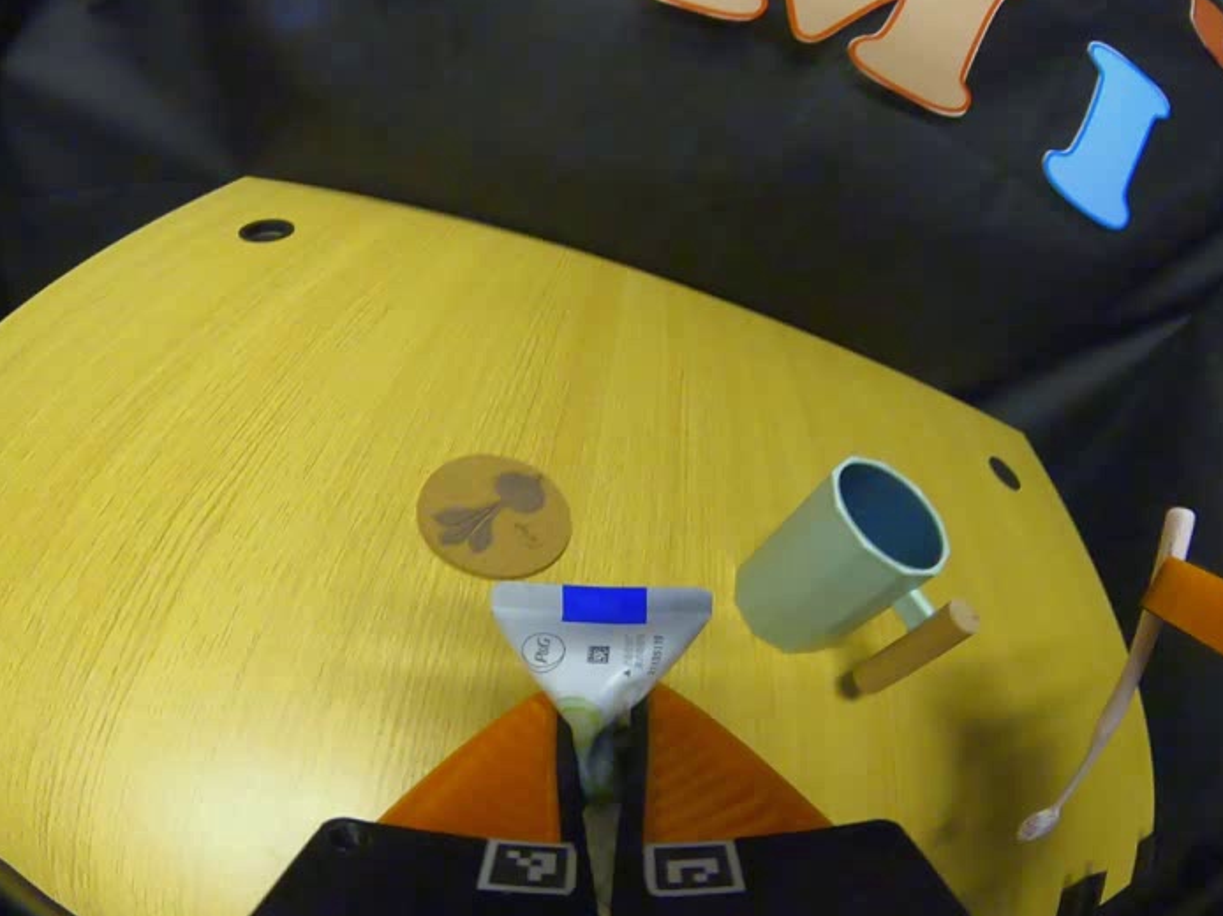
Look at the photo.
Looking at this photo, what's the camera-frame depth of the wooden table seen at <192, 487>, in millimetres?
around 229 millimetres
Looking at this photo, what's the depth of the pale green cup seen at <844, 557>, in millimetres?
around 227 millimetres
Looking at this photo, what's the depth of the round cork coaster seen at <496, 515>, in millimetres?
around 285 millimetres
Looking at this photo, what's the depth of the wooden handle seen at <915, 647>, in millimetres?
around 224 millimetres
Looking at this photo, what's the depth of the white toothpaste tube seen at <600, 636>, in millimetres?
around 128 millimetres
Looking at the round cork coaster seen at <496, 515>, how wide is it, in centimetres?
around 8.2 centimetres
